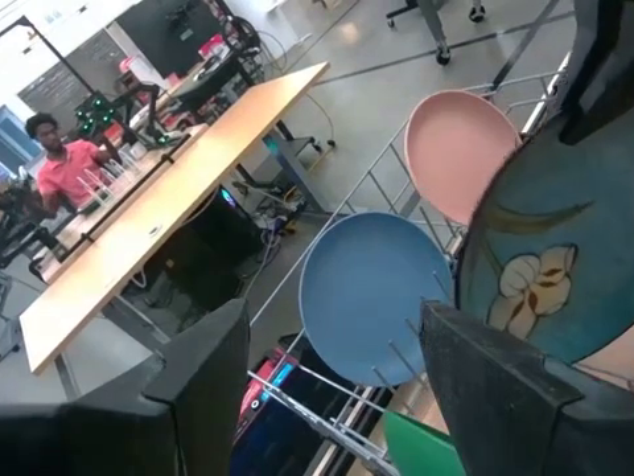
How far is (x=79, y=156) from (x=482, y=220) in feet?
9.275

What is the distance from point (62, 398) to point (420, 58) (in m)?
3.613

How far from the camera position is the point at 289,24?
504.2 cm

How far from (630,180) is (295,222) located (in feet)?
8.203

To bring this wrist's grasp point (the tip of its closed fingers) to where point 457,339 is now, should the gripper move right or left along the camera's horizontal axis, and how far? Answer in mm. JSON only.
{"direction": "right", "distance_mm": 23}

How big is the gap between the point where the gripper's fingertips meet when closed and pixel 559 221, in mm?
207

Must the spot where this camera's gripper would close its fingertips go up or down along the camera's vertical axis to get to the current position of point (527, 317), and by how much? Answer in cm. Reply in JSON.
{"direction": "down", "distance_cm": 3.2}

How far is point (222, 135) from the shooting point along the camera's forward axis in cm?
215.5

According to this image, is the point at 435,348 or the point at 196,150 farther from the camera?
the point at 196,150

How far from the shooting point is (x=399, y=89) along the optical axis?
3.274 m

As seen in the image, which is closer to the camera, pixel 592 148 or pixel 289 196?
pixel 592 148

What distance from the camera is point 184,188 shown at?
1.892 metres

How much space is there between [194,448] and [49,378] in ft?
11.960

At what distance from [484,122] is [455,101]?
0.180ft

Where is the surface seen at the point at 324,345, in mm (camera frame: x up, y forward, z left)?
(-116, 461, -7)

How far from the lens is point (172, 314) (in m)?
2.191

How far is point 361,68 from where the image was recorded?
403.1 centimetres

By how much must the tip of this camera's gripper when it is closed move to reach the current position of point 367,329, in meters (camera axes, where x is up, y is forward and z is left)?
(-0.084, 0.377, -0.052)

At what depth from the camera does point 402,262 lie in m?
0.517

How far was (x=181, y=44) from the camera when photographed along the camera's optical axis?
2.708 meters

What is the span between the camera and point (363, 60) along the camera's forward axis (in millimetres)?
4122

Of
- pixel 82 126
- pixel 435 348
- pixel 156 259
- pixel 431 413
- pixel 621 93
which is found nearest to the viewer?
pixel 435 348

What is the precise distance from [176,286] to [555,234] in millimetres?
2111

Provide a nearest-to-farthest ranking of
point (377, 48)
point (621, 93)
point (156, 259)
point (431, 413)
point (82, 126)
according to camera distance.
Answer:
point (621, 93) → point (431, 413) → point (156, 259) → point (82, 126) → point (377, 48)

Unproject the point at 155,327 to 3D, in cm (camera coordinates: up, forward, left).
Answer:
(-47.5, 223.1, 86.5)

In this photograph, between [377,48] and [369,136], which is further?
[377,48]

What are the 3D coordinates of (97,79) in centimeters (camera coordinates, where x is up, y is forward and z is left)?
(114.5, 302.0, 159.8)
